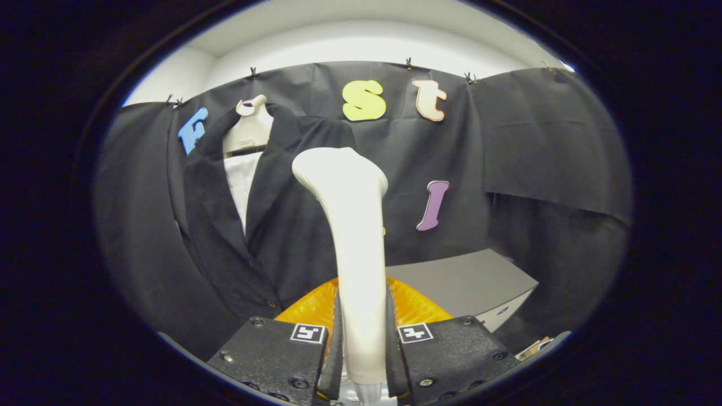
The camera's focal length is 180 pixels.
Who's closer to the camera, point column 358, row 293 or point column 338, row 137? point column 358, row 293
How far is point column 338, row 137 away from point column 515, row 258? 1.056 m
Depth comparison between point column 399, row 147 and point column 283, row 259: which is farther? point column 399, row 147
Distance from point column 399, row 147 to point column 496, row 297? 0.754 m
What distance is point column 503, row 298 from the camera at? 0.320 m
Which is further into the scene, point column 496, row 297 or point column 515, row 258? point column 515, row 258
